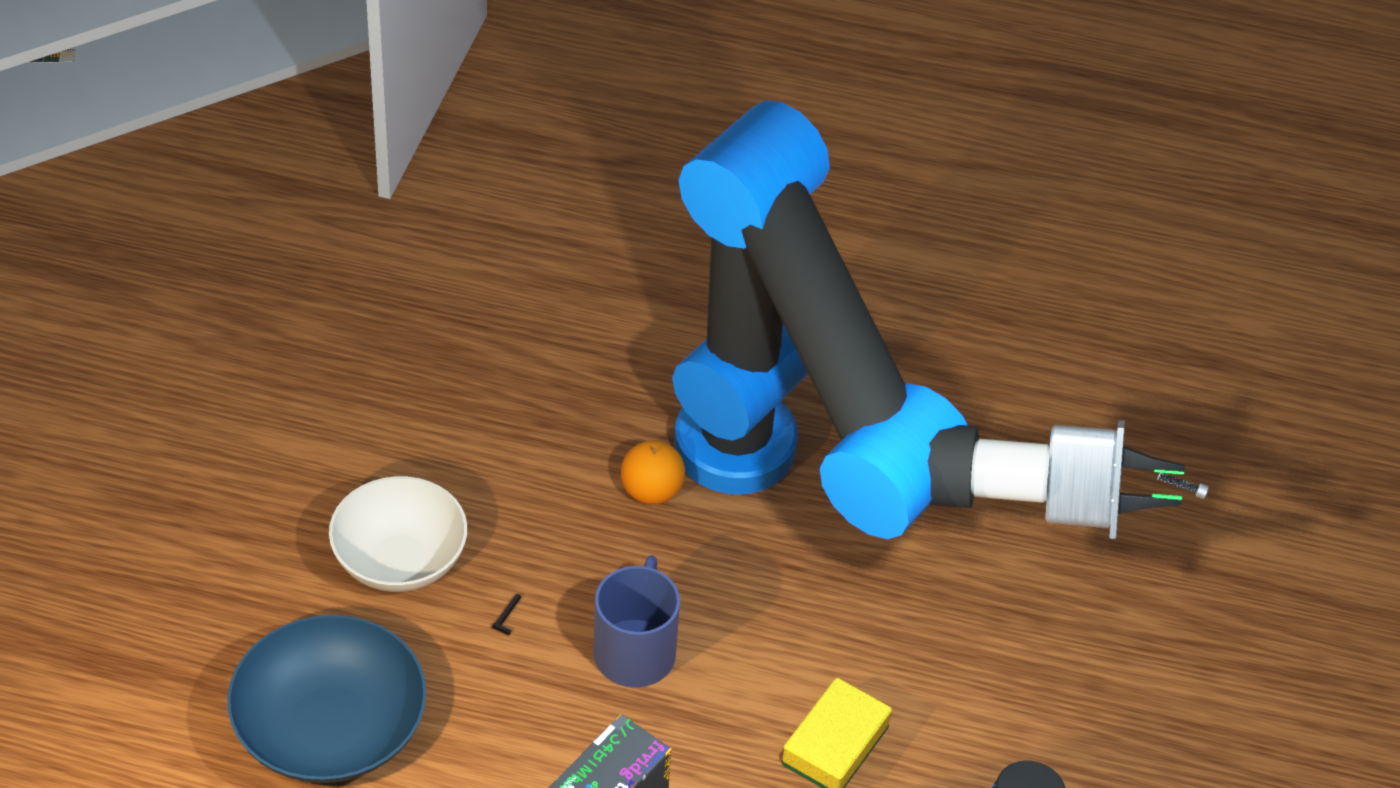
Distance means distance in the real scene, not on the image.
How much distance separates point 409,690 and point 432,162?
75.2 cm

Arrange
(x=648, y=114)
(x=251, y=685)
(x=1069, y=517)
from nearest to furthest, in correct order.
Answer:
(x=1069, y=517) → (x=251, y=685) → (x=648, y=114)

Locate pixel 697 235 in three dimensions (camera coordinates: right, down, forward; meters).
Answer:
(-0.003, -0.180, 2.941)

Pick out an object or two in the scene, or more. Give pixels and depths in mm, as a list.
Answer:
- sponge [836, 736]: 2468 mm
- bowl [326, 698]: 2501 mm

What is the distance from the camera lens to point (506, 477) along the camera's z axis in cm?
269.7

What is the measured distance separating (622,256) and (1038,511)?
56.2cm

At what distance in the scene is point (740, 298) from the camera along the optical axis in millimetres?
2510

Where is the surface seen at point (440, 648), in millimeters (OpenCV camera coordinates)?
(-256, 251, 2551)

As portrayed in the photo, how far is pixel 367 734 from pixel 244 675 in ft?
0.429

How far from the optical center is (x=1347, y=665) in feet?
8.508

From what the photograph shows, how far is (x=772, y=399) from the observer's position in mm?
2614

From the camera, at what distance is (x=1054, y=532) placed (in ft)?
8.811

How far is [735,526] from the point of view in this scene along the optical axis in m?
2.670

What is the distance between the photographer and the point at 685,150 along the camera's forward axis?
3031 mm

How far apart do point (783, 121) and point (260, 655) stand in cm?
71.7

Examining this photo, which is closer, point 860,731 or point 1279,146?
point 860,731

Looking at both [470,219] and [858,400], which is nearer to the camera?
[858,400]

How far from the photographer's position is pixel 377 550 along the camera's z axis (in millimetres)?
2621
